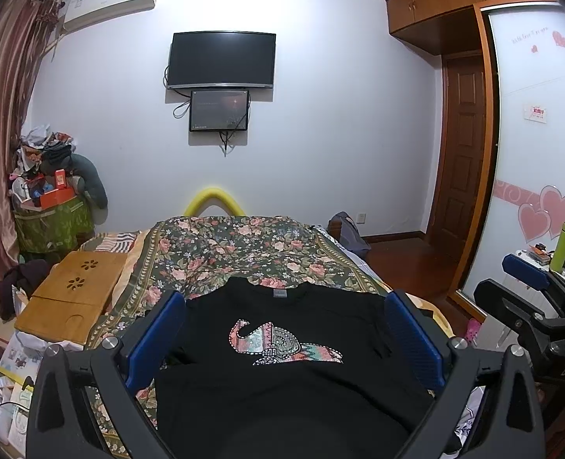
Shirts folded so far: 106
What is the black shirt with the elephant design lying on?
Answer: The floral bed cover
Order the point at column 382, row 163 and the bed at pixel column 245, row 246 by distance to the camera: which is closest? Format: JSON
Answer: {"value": "bed at pixel column 245, row 246"}
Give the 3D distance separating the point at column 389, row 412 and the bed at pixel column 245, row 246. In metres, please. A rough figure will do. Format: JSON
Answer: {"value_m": 0.8}
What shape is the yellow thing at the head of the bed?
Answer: It is a curved arch.
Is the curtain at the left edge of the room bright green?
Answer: No, it's brownish pink
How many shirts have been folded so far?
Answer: 106 shirts
